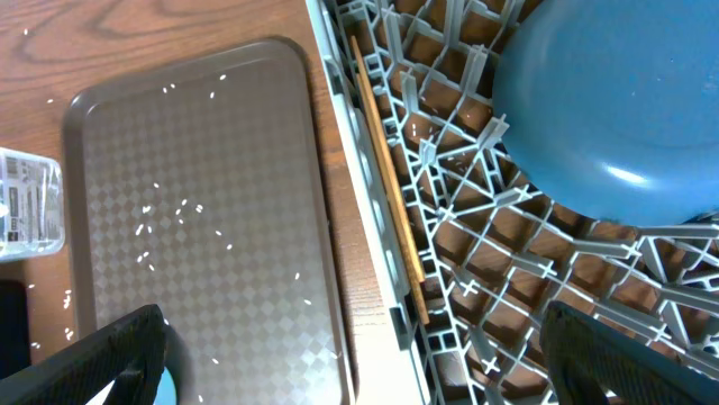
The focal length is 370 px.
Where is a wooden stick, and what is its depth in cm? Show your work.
Position in the image: (416, 271)
Opposite edges: (352, 37), (428, 322)
Apparent span = sqrt((428 - 352)^2 + (322 - 37)^2) = 295 px
True span ≈ 27.4 cm
Depth = focal length * true span / apparent span = 370 * 27.4 / 295 = 34.4 cm
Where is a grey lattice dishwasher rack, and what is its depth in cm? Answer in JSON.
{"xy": [657, 262], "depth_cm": 29.4}
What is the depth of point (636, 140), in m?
0.226
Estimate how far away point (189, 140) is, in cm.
40.0
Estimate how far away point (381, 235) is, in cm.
26.6
